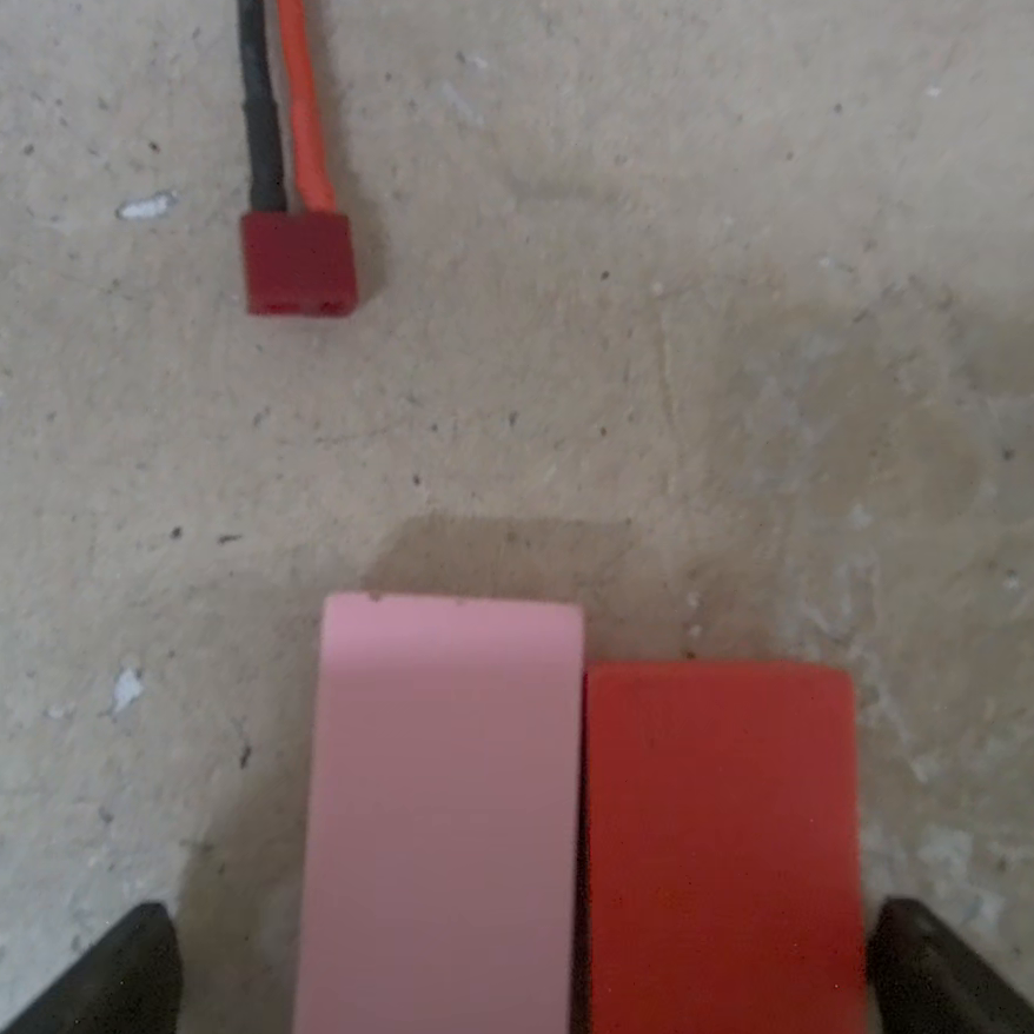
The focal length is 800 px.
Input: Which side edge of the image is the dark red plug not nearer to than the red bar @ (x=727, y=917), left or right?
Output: Right
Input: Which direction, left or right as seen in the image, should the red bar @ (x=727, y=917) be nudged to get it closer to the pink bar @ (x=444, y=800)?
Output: Left
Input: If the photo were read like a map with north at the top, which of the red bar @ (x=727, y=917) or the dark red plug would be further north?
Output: The dark red plug
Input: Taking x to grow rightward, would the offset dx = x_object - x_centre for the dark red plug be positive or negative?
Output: Negative
